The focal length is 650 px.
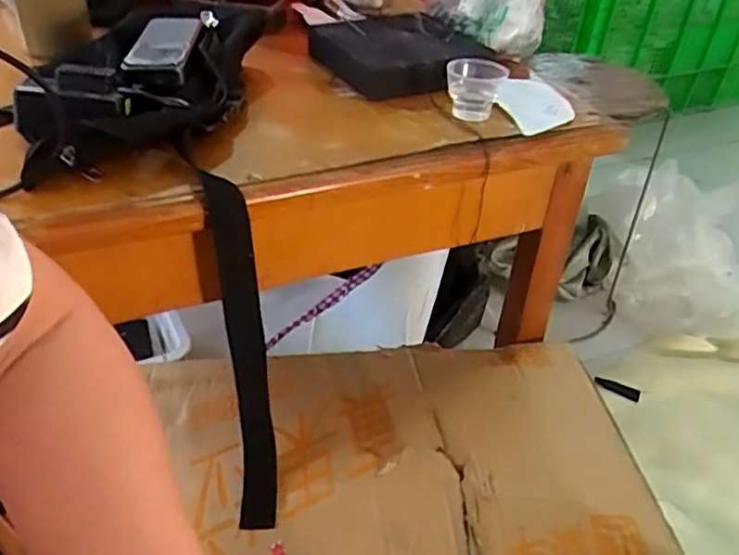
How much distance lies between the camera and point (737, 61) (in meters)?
2.06

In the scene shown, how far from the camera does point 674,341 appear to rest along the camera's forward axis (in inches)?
46.78

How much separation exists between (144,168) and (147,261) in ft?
0.25

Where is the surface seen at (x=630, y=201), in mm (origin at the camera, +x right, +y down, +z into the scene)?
(503, -146, 1260)

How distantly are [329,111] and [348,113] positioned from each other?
20mm

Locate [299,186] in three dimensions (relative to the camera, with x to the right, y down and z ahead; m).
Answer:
(-0.055, -0.071, 0.506)

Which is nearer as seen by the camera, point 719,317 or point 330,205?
point 330,205

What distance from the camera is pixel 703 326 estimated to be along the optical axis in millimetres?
1235

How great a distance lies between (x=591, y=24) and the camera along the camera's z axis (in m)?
1.66

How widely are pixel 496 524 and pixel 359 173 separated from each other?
0.34 metres

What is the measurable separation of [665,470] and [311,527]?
2.127 feet

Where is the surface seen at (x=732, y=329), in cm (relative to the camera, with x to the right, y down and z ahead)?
(67.2, 9.5, 120.9)

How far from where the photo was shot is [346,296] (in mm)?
1066

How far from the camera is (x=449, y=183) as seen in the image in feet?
1.86

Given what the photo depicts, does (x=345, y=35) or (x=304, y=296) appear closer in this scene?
(x=345, y=35)

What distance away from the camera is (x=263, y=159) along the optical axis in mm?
543

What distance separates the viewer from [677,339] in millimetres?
1190

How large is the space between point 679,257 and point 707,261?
5.0 centimetres

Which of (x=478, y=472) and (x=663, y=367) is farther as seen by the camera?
(x=663, y=367)

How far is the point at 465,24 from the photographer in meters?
0.68

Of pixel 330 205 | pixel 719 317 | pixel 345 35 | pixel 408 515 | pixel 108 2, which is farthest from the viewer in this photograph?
pixel 719 317

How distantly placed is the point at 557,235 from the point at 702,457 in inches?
21.45

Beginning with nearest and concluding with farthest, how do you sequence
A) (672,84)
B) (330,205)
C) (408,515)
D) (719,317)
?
(330,205), (408,515), (719,317), (672,84)
